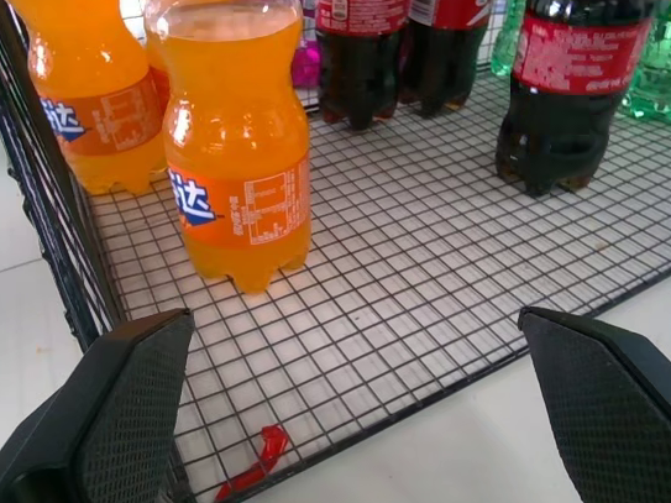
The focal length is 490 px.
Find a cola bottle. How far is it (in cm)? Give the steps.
Location: (586, 25)
Endpoints: (513, 69), (623, 94)
Span in pixels = sqrt((623 - 513)^2 + (94 - 69)^2) = 113 px
Physical span: about 5.7 cm
Distance = focal length * physical span / span in pixels = 490 * 5.7 / 113 = 24.7 cm
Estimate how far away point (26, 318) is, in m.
0.23
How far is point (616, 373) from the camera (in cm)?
7.2
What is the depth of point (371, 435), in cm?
18.7
